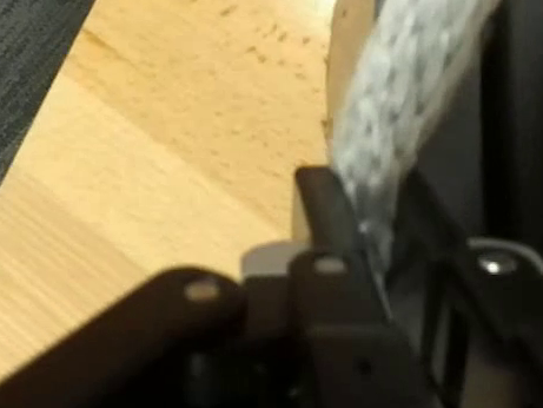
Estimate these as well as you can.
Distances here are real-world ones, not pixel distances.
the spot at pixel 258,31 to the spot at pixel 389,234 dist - 16.6 centimeters
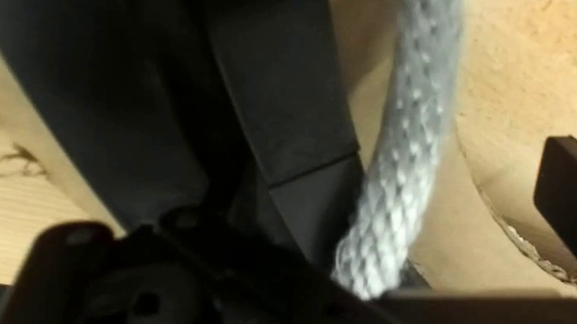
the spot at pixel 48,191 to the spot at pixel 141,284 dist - 13.4 centimeters
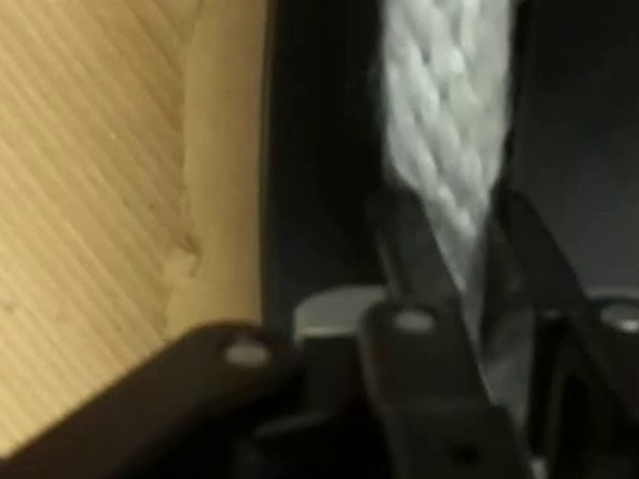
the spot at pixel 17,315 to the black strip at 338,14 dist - 13.6 centimeters
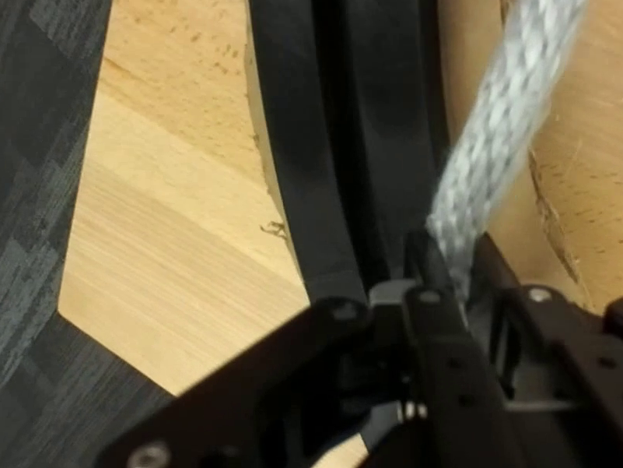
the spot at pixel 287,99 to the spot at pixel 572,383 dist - 14.0 centimeters
